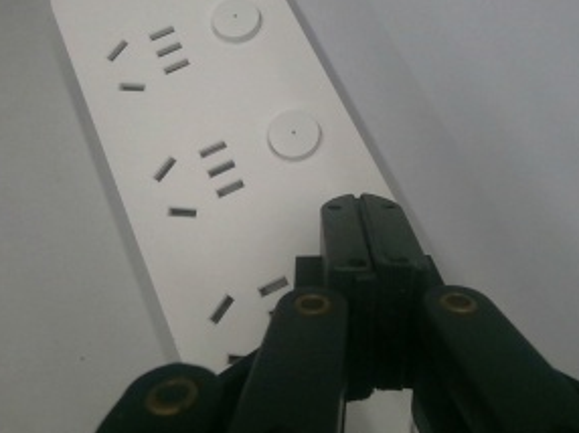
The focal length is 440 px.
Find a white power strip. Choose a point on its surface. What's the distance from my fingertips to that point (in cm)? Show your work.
Where the fingertips would meet: at (344, 229), depth ≈ 11.2 cm
White power strip: at (233, 146), depth ≈ 12.3 cm
Forward = object depth - fingertip depth = 12.3 - 11.2 = 1.1 cm
Right of the fingertips ≈ -3.0 cm
Down from the fingertips ≈ -2.3 cm
Straight-line distance = sqrt(forward^2 + right^2 + down^2) = sqrt(1.1^2 + (-3.0)^2 + (-2.3)^2) = 3.9 cm
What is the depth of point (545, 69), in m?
0.16
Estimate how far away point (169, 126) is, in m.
0.12
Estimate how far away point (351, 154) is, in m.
0.12
